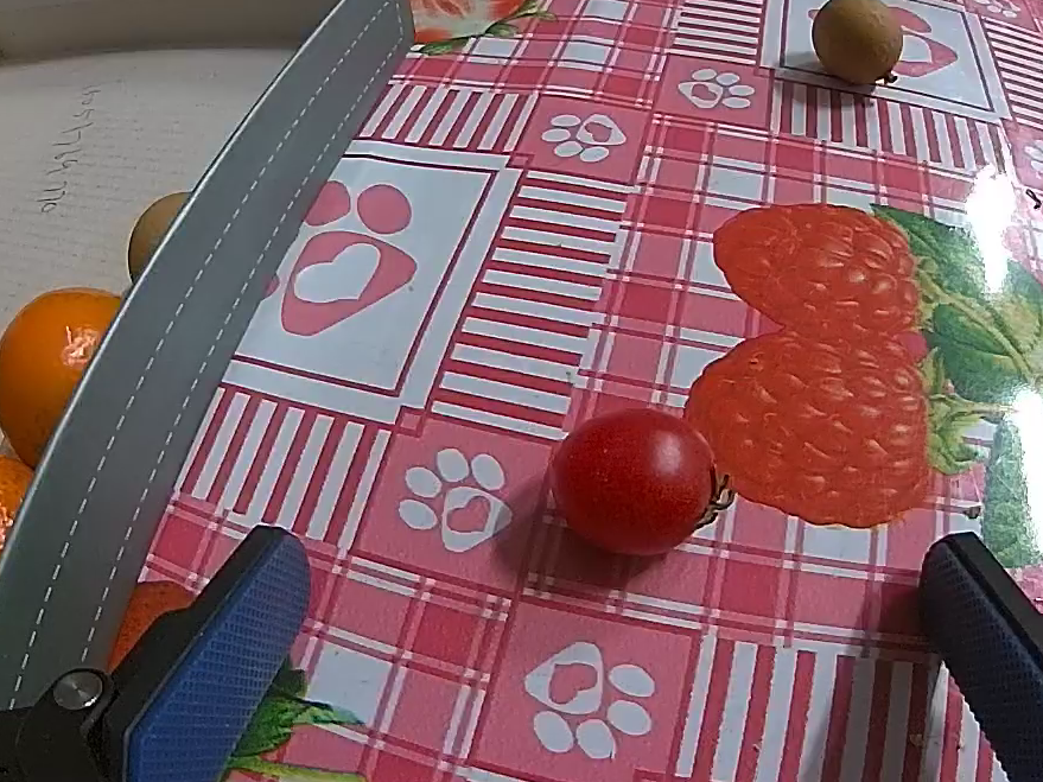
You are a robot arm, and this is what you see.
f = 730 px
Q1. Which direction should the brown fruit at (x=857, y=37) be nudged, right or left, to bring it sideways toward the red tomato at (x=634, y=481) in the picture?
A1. Left

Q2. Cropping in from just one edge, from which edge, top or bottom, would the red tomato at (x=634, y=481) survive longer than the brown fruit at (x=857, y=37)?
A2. Top

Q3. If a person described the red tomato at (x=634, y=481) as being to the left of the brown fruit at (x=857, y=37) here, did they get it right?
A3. Yes

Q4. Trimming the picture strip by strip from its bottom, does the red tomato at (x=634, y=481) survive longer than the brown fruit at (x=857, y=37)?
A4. No

